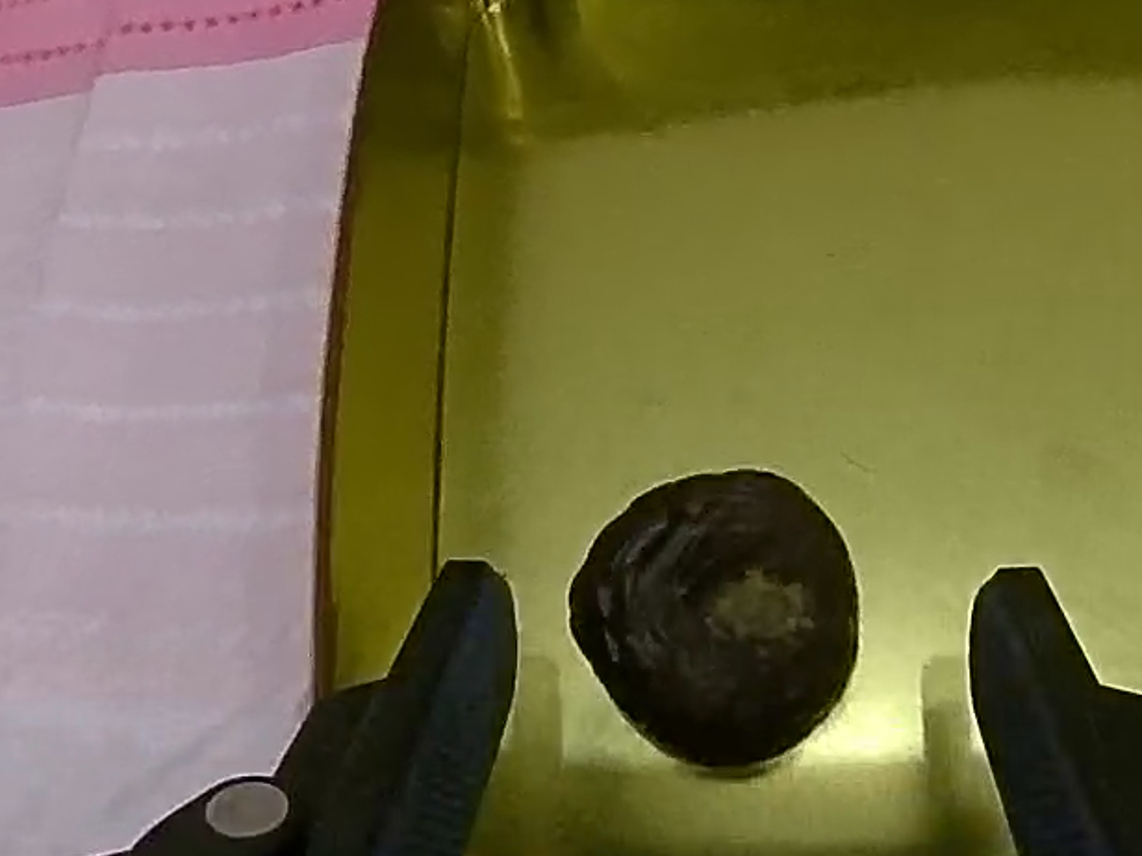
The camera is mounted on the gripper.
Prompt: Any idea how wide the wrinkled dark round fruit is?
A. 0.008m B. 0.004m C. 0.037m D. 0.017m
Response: C. 0.037m

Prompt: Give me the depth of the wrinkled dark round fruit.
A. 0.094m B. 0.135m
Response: B. 0.135m

